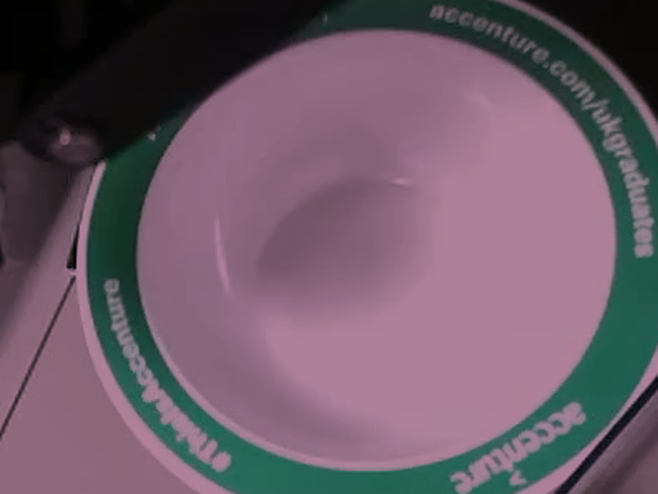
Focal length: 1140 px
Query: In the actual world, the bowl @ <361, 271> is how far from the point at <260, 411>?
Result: 5.2 cm
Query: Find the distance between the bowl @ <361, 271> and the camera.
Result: 33.9 cm
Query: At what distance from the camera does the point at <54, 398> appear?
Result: 36.1 cm
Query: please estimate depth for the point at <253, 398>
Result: 32.2 cm
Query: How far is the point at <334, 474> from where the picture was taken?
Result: 30.6 cm
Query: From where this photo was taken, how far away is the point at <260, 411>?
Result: 31.9 cm
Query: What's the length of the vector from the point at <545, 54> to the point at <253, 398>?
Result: 12.6 cm
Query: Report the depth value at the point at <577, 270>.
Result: 32.2 cm
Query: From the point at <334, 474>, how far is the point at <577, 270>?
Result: 8.5 cm
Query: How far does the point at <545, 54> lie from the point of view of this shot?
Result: 34.2 cm
